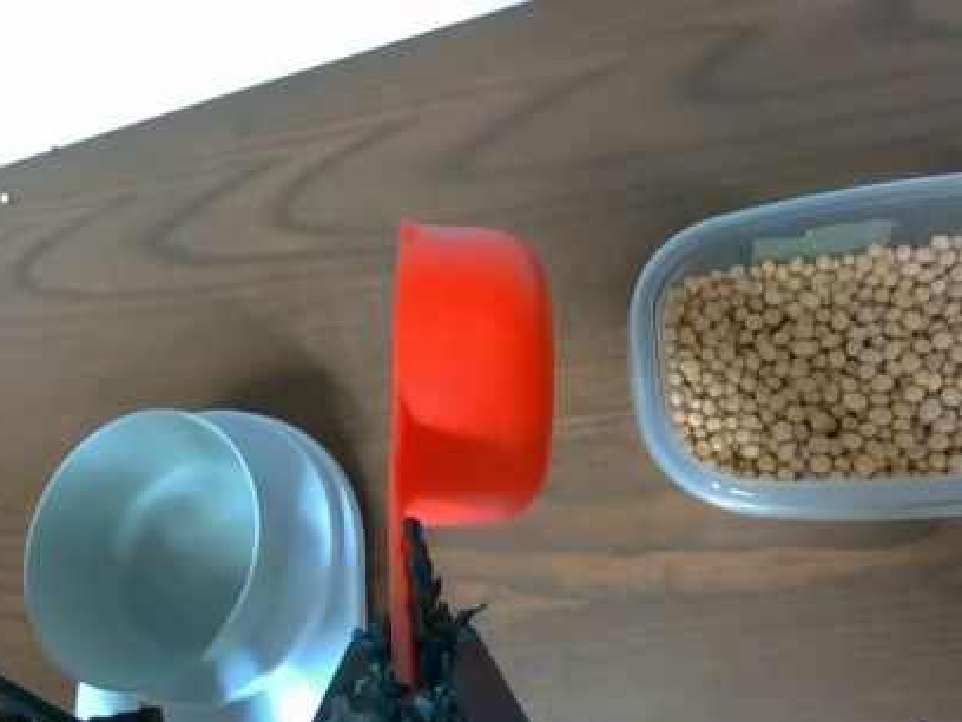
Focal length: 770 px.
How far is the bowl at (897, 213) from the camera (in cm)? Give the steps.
Real size ≈ 12.1 cm
Opposite edges: (877, 185), (913, 518)
Size in the image = √((913 − 877)² + (518 − 185)²) = 335 px
Distance = focal length × real size / size in the image = 770 × 12.1 / 335 = 27.8 cm
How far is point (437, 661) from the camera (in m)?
0.081
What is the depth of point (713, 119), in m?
0.390
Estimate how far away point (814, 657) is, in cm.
30.1
